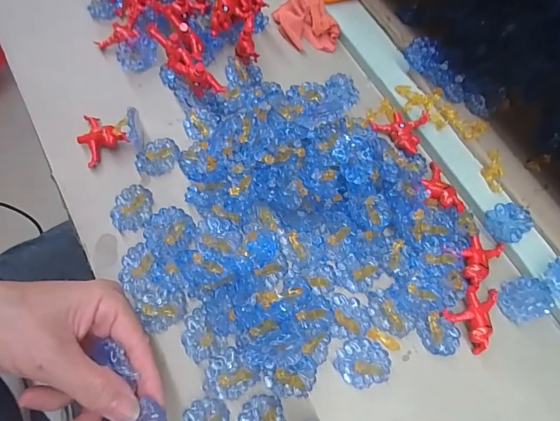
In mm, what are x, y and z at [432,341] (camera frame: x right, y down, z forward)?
(110, 94, 274)

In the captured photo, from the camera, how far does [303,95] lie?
348 millimetres

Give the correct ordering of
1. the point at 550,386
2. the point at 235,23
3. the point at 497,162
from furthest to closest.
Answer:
the point at 235,23, the point at 497,162, the point at 550,386

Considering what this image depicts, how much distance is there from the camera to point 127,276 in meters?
0.279

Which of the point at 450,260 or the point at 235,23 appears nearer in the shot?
the point at 450,260

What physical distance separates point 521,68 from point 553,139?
0.072 metres

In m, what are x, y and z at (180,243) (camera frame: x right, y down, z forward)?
(-0.074, 0.024, 0.283)

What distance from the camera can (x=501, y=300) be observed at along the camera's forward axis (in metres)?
0.290

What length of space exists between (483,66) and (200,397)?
360 millimetres

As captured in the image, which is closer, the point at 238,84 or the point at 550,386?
the point at 550,386

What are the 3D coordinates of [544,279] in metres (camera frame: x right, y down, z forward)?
(0.198, 0.051, 0.286)

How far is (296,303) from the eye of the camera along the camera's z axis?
0.833ft

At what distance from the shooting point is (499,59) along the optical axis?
347mm

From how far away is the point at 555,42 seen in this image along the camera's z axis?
0.350 m

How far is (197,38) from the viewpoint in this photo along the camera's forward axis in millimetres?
332

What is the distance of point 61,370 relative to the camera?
0.632 feet

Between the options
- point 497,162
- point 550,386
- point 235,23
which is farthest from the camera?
point 235,23

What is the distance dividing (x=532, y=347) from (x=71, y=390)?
306 millimetres

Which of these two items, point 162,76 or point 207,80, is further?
point 162,76

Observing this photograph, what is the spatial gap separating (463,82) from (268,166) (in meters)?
0.191

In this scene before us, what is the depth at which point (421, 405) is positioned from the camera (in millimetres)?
264

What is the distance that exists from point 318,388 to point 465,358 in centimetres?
11.0

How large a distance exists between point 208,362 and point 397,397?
13.4 cm
